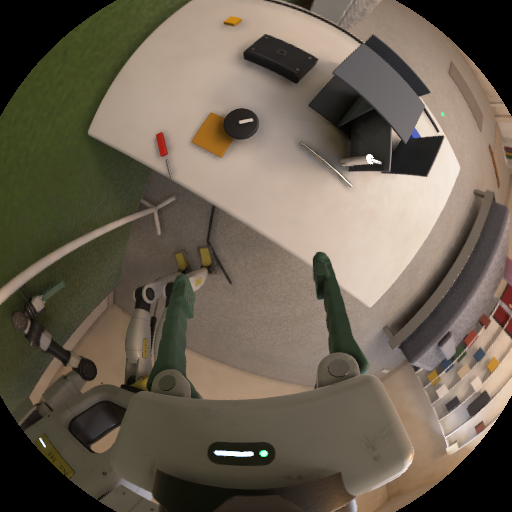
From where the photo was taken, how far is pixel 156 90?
0.785 feet

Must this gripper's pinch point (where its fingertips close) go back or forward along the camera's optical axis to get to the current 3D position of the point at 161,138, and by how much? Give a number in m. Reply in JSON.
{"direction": "forward", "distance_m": 0.113}

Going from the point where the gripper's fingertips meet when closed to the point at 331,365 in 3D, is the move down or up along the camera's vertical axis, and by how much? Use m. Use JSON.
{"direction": "down", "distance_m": 0.024}

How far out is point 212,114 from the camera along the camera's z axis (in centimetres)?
27.6

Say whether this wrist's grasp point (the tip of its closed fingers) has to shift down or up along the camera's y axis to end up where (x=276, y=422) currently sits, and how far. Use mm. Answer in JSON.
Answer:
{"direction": "down", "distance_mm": 27}

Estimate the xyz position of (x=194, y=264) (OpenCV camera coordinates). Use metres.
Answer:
(-0.454, 0.063, 1.242)

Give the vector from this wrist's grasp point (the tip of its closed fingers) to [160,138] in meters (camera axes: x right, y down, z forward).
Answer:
(-0.207, -0.282, 0.113)

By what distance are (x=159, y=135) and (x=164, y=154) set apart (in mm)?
52

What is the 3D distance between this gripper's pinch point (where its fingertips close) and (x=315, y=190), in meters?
0.27

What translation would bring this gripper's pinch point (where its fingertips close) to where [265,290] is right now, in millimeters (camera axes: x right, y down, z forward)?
(77, 242, 1148)

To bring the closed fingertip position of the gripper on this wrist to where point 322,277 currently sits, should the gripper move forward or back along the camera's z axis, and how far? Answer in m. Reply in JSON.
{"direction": "back", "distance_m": 0.042}

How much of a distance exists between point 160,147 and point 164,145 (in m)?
0.01

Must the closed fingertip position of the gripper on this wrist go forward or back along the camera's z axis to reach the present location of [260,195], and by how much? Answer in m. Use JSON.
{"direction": "forward", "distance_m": 0.182}

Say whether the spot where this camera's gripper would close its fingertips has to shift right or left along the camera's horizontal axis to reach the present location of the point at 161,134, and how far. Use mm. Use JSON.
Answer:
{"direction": "left", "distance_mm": 205}

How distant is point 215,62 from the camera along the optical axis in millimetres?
217

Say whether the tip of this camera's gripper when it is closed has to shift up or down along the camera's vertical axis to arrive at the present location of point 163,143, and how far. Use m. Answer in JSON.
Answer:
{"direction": "up", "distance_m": 0.269}

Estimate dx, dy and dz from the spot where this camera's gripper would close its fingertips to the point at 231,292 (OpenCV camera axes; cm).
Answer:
(-18.6, 26.2, 116.1)

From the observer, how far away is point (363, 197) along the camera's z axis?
34.9cm

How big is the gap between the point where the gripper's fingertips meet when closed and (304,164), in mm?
284
